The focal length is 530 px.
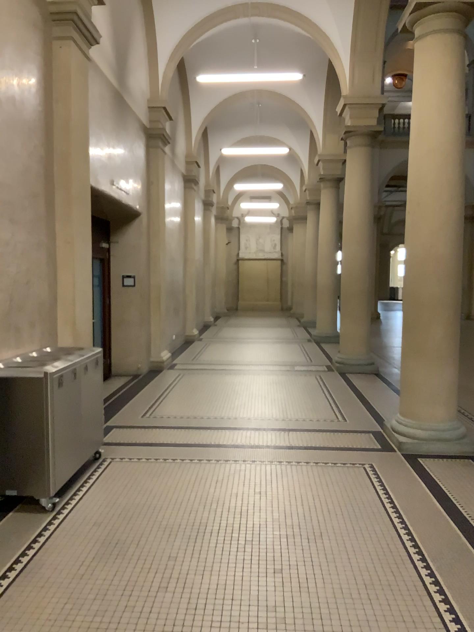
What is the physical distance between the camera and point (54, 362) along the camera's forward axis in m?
3.95

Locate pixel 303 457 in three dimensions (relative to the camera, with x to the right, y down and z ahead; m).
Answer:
(0.61, 1.33, 4.75)

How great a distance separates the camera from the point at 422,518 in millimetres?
3594

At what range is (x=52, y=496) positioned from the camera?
3760 mm

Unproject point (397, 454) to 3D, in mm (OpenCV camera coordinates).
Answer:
(1466, 1318, 4805)

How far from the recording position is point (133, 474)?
434cm

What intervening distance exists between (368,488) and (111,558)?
1990 millimetres

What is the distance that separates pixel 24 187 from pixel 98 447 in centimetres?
240

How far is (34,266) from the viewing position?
4586mm

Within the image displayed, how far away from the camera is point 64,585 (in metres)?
2.83

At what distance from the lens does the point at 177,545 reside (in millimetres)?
3230

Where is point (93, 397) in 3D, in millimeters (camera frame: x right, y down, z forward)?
(-1282, 797, 4770)

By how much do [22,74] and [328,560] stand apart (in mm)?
4265

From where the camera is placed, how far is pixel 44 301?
4.78 metres

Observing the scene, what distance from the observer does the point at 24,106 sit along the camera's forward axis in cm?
438

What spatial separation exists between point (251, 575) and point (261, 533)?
457mm

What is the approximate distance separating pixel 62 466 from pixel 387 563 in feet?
7.61
